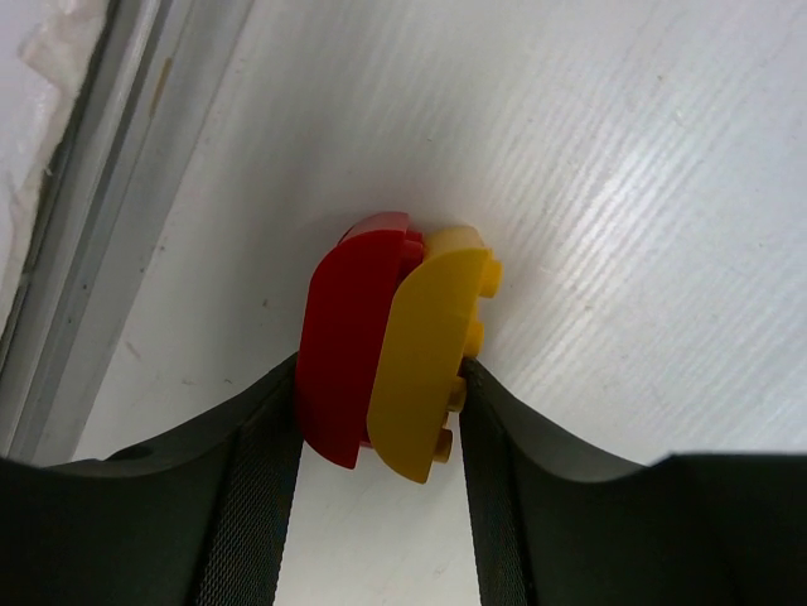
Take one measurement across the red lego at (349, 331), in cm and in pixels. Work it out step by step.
Real size ≈ 1.9 cm
Endpoints: (306, 319), (383, 342)
Size in pixels = √((383 − 306)² + (342 − 319)²) = 80 px
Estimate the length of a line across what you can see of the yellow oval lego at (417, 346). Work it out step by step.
Real size ≈ 1.9 cm
Endpoints: (384, 337), (461, 359)
Size in pixels = √((461 − 384)² + (359 − 337)²) = 80 px
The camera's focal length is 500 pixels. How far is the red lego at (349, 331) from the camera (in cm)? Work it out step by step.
Depth = focal length × real size / size in pixels = 500 × 1.9 / 80 = 11.9 cm
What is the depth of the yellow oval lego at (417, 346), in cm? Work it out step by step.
Depth = focal length × real size / size in pixels = 500 × 1.9 / 80 = 11.9 cm
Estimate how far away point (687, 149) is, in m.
0.129
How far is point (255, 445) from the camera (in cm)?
9.3
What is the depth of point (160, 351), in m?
0.153
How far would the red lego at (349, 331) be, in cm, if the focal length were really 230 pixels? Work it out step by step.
Depth = focal length × real size / size in pixels = 230 × 1.9 / 80 = 5.5 cm
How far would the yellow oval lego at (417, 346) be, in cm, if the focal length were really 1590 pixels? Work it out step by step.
Depth = focal length × real size / size in pixels = 1590 × 1.9 / 80 = 37.8 cm
